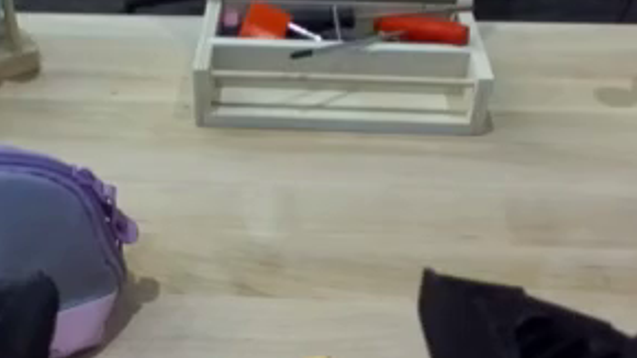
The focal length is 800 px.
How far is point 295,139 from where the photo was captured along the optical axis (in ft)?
1.676

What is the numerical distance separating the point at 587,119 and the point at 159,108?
28.0 centimetres

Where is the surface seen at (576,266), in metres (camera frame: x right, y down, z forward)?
(0.132, 0.046, 0.430)

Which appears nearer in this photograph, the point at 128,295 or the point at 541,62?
the point at 128,295

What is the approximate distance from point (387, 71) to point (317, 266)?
0.559 feet

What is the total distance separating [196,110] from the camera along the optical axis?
511 mm

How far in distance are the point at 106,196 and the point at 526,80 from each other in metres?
0.344

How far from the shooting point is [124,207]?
446 mm

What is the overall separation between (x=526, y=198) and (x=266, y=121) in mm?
163

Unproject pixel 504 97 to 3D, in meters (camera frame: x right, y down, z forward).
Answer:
(0.124, -0.054, 0.566)

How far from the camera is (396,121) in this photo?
0.517m

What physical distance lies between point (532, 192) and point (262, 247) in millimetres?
164

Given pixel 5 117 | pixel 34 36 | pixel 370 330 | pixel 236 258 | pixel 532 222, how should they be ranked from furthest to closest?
1. pixel 34 36
2. pixel 5 117
3. pixel 532 222
4. pixel 236 258
5. pixel 370 330

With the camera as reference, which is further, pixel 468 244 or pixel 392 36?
pixel 392 36

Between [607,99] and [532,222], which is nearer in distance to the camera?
[532,222]

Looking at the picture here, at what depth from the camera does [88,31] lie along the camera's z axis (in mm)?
614

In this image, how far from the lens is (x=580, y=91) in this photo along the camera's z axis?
0.577m

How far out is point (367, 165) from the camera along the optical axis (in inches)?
19.41

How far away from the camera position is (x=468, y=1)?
57.4 centimetres

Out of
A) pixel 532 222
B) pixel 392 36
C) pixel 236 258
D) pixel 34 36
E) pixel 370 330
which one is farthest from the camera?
pixel 34 36

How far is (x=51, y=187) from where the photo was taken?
1.073ft

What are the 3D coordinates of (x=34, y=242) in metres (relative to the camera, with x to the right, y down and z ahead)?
(-0.119, 0.027, 0.327)

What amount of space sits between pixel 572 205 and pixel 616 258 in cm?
4.5
